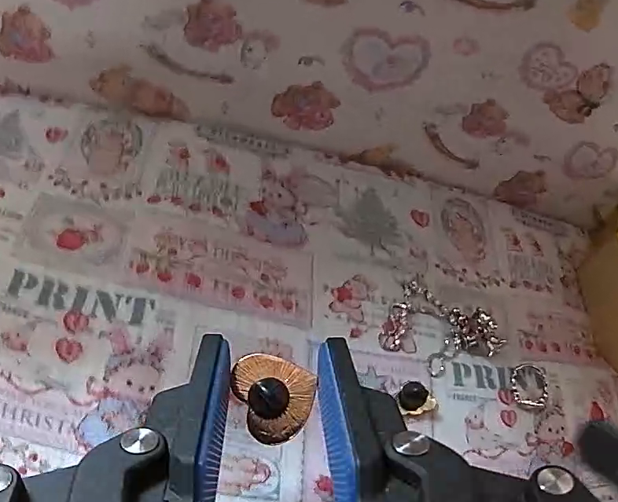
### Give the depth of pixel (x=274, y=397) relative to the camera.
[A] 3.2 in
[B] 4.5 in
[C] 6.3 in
[B]

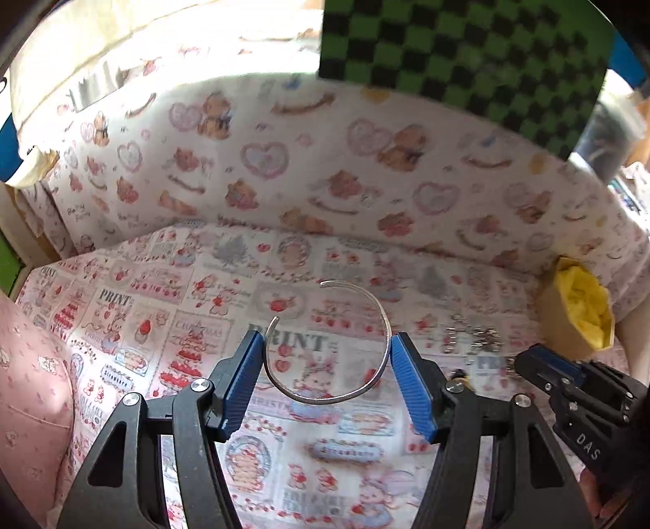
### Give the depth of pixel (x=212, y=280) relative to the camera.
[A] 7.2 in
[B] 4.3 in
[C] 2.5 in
[A]

